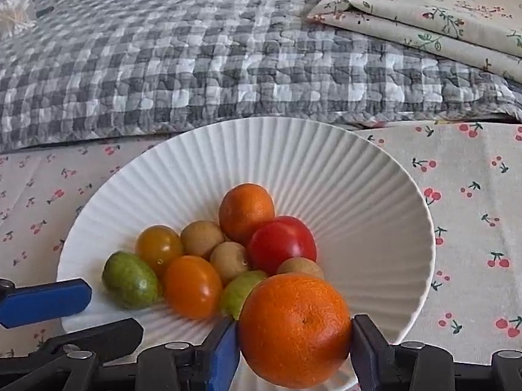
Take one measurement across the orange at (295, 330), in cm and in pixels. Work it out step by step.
Physical size ≈ 3.6 cm
Opposite edges: (295, 273), (295, 389)
Size in pixels = 389 - 273 = 116 px
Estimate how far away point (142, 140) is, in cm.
38.5
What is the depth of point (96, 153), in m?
0.386
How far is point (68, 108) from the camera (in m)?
0.394
